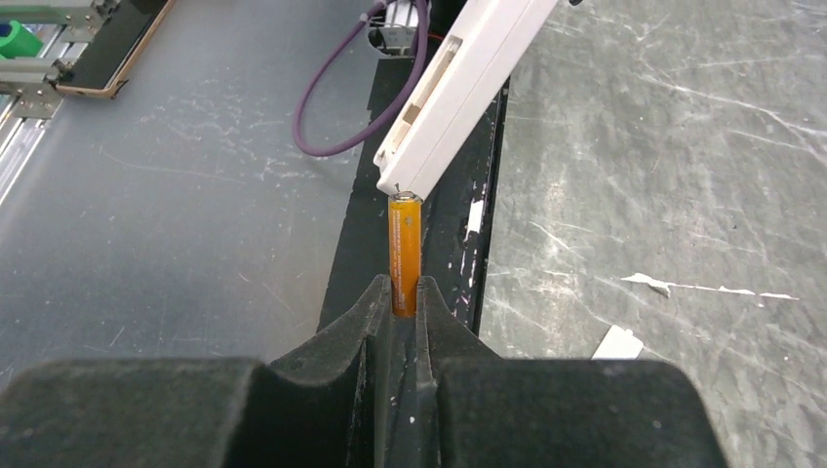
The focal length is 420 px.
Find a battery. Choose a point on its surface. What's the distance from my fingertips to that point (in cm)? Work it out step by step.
Where the fingertips would meet: pixel (404, 285), depth ≈ 14.9 cm
Battery: pixel (403, 202), depth ≈ 13.4 cm
Ahead = object depth - fingertip depth = 13.4 - 14.9 = -1.5 cm
Right of the fingertips ≈ 0.0 cm
Down from the fingertips ≈ -2.8 cm
Total distance = √(ahead² + right² + down²) = √((-1.5)² + 0.0² + (-2.8)²) = 3.2 cm
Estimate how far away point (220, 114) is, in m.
0.442
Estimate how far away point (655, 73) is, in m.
0.385
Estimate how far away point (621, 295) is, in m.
0.313
